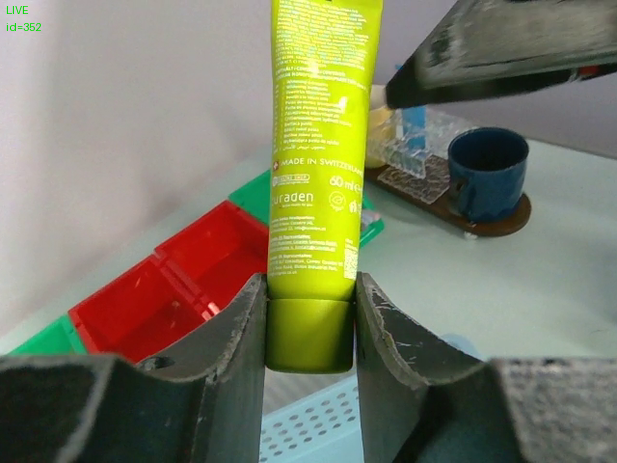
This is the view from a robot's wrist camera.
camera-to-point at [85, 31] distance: 56.9 cm
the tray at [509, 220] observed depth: 50.1 cm
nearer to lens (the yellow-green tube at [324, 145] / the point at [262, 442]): the point at [262, 442]
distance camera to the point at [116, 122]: 63.6 cm
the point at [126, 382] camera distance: 4.0 cm
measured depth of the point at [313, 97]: 14.1 cm
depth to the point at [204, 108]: 73.0 cm
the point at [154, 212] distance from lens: 73.3 cm
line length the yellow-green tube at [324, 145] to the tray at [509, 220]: 43.7 cm
